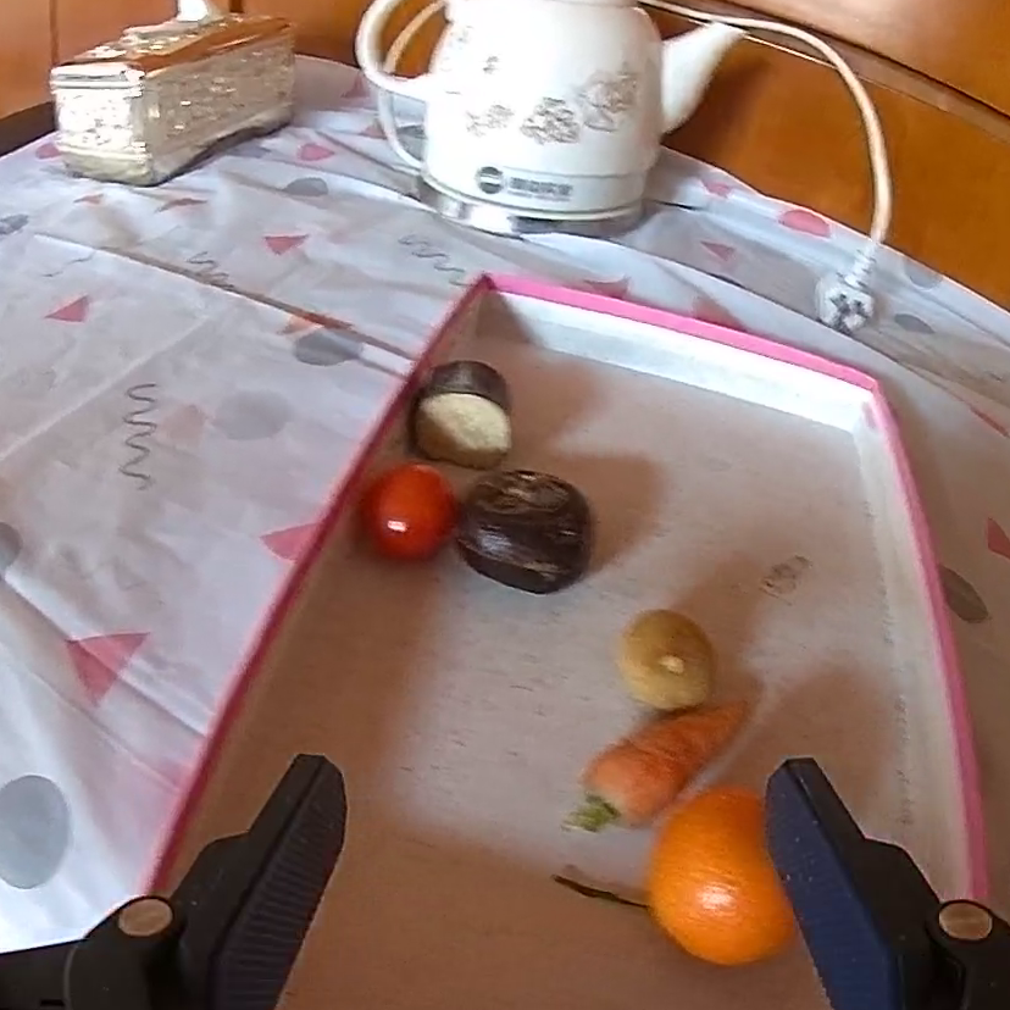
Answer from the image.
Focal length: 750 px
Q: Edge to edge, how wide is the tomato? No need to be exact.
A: Probably around 28 mm.
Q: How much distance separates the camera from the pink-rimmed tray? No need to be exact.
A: It's 287 mm away.
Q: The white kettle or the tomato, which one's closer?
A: I'd say the tomato.
